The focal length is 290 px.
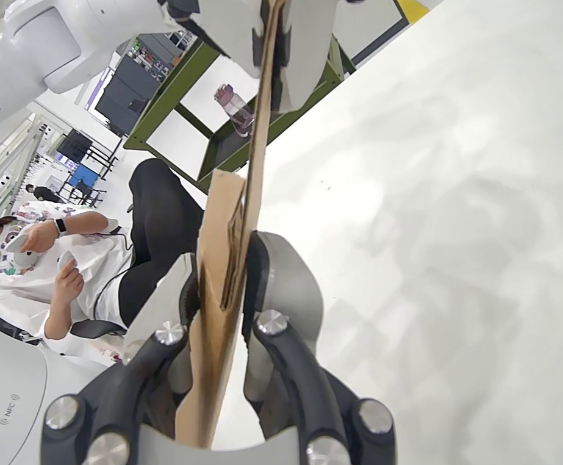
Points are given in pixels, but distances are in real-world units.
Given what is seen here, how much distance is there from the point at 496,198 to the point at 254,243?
24.1 cm

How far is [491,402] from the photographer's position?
0.635 feet

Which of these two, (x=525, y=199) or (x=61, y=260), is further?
(x=61, y=260)

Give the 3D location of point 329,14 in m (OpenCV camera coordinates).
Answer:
(0.015, -0.070, 0.099)

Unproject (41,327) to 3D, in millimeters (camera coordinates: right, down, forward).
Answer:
(-762, 299, 771)

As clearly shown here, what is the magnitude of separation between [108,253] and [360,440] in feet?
3.324

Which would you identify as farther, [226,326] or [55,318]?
[55,318]

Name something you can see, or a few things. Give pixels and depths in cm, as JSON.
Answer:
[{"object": "carton", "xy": [215, 299], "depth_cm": 10.6}]

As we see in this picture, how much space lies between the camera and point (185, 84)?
86.5cm

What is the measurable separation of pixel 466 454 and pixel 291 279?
19.4 cm

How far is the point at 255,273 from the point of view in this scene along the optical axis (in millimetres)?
107

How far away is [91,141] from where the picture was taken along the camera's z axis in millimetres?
4591

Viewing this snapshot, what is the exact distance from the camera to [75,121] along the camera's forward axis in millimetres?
4773

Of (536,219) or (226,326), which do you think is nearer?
(226,326)

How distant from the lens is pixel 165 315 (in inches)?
3.54

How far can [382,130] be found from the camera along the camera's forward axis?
0.393m

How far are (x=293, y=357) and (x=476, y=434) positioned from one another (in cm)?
19.4

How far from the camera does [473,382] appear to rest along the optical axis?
20.6cm
